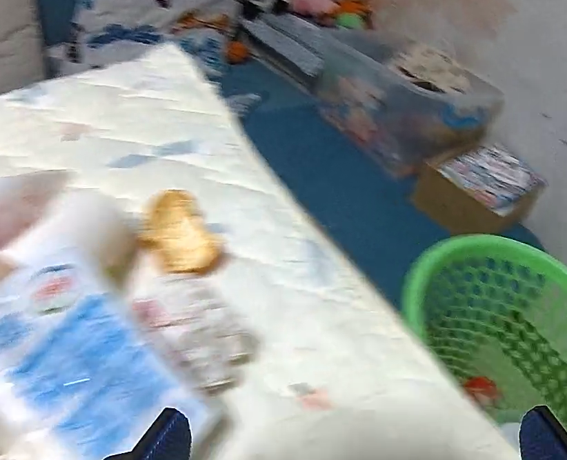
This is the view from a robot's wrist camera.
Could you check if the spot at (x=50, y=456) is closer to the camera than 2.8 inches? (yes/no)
No.
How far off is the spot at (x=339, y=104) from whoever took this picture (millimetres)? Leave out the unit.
1083
